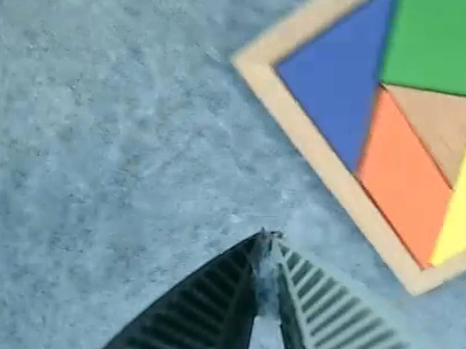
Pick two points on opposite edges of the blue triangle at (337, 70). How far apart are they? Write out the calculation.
Real size: about 3.2 cm
Endpoints: (284, 60), (378, 79)
Size in the image = sqrt((378 - 284)^2 + (79 - 60)^2) = 96 px
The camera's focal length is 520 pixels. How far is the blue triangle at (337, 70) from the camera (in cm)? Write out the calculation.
Depth = focal length * real size / size in the image = 520 * 3.2 / 96 = 17.3 cm
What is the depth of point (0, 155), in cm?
19.9
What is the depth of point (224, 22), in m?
0.18
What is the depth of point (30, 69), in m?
0.19
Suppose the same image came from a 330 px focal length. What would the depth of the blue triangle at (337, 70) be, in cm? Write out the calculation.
Depth = focal length * real size / size in the image = 330 * 3.2 / 96 = 11.0 cm
